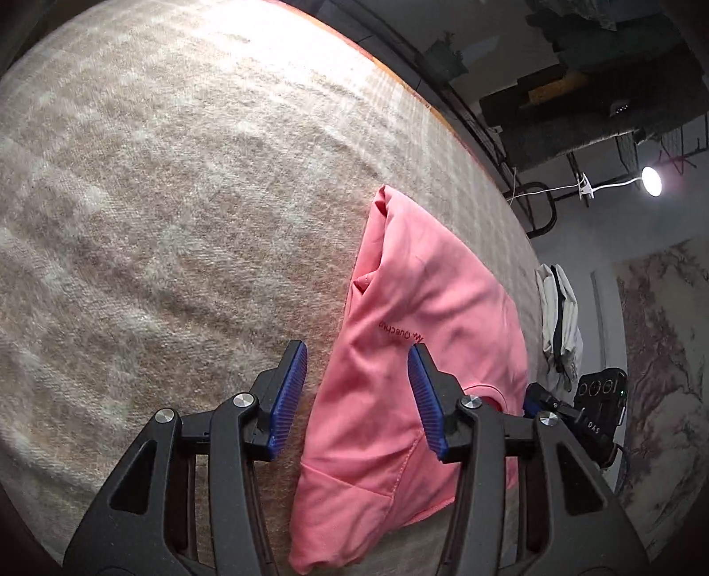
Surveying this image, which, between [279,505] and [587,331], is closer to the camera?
[279,505]

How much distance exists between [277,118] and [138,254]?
114 mm

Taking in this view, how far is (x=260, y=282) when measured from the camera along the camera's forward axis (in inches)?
4.48

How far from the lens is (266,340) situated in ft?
0.358

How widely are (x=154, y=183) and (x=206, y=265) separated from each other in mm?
47

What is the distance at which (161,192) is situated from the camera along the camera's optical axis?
0.092 metres

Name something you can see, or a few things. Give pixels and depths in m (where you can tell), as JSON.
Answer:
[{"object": "small lamp", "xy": [652, 181]}, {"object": "beige checked blanket", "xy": [177, 200], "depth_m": 0.097}, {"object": "pink garment", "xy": [421, 288], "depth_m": 0.160}]

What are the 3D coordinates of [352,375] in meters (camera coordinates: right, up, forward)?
(-0.002, -0.046, 0.126)

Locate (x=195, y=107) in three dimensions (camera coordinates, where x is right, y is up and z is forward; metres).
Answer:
(-0.088, 0.096, 0.109)

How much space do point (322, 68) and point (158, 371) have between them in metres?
0.249

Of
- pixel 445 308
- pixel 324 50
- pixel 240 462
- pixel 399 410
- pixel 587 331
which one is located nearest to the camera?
pixel 240 462

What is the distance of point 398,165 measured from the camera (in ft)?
0.681

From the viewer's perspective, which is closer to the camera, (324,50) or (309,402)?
(309,402)

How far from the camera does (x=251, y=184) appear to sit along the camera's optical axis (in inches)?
4.79

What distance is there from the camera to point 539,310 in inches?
16.80

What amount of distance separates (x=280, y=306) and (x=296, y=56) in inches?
8.34

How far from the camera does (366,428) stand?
0.118m

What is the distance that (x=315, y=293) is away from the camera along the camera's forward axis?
13.0 centimetres
